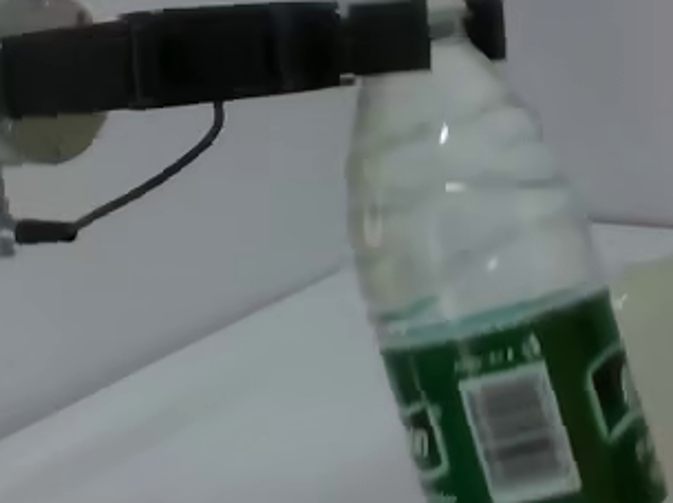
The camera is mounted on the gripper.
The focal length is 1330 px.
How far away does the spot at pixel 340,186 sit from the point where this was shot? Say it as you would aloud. Ninety-seven centimetres
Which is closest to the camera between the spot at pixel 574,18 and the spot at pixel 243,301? The spot at pixel 574,18
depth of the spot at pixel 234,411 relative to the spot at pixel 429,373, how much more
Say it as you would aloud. Thirty-eight centimetres
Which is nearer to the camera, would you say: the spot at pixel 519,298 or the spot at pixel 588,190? The spot at pixel 519,298
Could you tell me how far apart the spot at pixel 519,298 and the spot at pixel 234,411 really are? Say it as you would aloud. Forty-one centimetres
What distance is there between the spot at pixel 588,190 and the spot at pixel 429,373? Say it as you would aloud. Fifty centimetres
